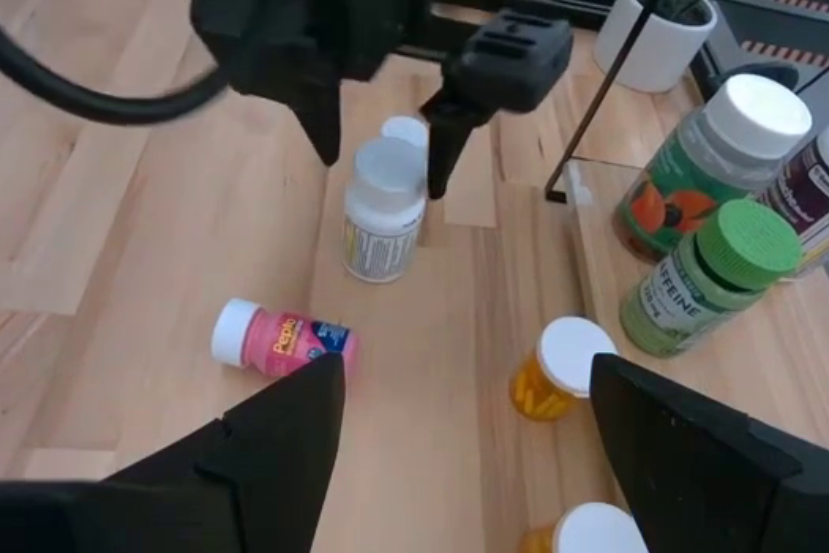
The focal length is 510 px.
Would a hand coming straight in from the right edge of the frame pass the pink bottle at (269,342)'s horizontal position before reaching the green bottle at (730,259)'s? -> no
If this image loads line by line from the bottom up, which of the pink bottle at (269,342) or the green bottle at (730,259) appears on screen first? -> the pink bottle
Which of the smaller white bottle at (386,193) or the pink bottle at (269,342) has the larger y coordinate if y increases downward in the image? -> the pink bottle
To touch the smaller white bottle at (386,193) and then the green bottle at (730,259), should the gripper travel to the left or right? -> right
